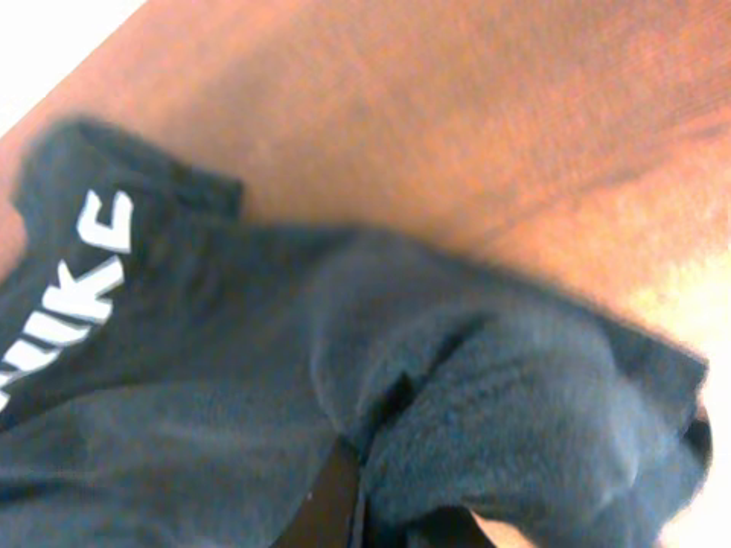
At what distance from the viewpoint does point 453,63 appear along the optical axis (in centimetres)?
36.2

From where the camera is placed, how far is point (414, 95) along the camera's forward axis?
14.68 inches

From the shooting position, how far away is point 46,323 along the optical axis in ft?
1.536

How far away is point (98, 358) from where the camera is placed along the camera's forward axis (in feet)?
1.454

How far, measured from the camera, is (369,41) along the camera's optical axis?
15.47 inches

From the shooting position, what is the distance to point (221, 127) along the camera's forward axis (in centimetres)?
44.6

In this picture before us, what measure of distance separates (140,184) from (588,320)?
0.392m

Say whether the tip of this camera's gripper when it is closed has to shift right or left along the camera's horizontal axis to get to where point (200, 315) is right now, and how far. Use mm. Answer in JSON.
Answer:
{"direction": "left", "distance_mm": 140}

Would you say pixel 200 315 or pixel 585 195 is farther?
pixel 200 315

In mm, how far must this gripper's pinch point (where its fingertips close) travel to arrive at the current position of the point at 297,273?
300

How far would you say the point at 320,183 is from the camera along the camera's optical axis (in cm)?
39.9

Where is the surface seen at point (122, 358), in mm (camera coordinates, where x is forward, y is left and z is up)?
(434, 210, -73)

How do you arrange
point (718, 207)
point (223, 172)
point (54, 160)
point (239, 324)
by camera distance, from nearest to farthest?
1. point (718, 207)
2. point (239, 324)
3. point (223, 172)
4. point (54, 160)

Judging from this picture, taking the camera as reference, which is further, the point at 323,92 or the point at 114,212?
the point at 114,212

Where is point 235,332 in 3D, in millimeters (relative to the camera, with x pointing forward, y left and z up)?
(399, 104, -47)

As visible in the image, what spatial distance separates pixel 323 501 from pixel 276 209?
14.40 inches

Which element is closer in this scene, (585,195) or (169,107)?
(585,195)

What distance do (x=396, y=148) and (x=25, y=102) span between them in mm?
459

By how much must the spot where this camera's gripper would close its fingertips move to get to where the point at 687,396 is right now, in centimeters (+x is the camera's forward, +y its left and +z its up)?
(18.6, -18.5, -3.7)

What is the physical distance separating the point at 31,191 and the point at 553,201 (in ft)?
1.726

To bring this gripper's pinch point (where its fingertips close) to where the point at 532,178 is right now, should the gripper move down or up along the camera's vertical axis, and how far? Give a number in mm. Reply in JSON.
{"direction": "up", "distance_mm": 99}

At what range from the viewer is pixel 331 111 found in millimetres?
402

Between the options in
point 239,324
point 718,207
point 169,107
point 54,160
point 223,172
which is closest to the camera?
point 718,207

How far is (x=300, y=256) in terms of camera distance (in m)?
0.391

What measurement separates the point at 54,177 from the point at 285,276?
0.965 feet

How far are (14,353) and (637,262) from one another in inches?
20.86

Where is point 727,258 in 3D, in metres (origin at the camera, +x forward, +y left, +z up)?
(0.282, -0.214, 0.009)
